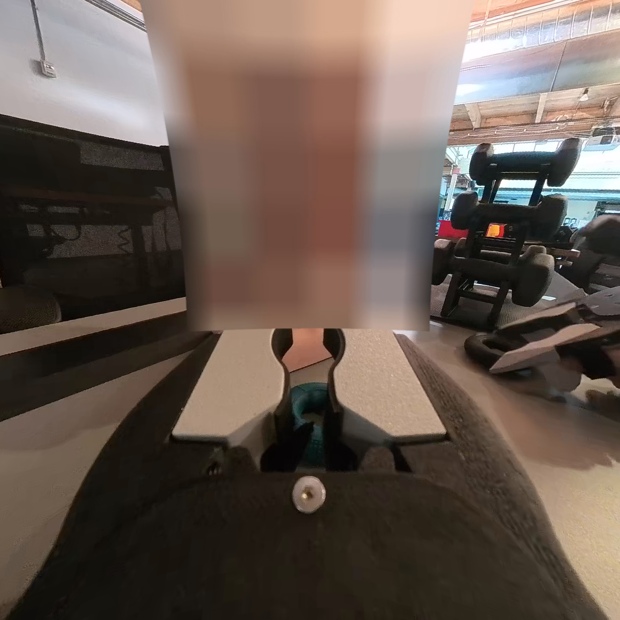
[request] Report the depth value at the spot at pixel (73,342). Give it in cm. Just the number.
[reply] 31.4
[request] How long would a straight line from the spot at pixel (57,30) to the spot at pixel (38,190) be, in cm? Just the number.
[reply] 423.3
[request] depth from camera for the spot at pixel (33,448)
Give it in cm. Just the number.
[reply] 18.1
[request] Less than 600 centimetres between the lens and the spot at pixel (555,89)?
[reply] Yes.
[request] Guess how far the spot at pixel (209,450) is from the lens. Give it in cm. Just the number.
[reply] 6.1
[request] Report the depth value at the spot at pixel (158,482). Give it in cm. Just the number.
[reply] 5.5
[request] How far is the spot at pixel (158,482) away from the spot at pixel (73,342), in cm? Just the number.
[reply] 35.4
[request] Which object lies further away from the lens, the spot at pixel (57,30) or the spot at pixel (38,190)?
[reply] spot at pixel (57,30)
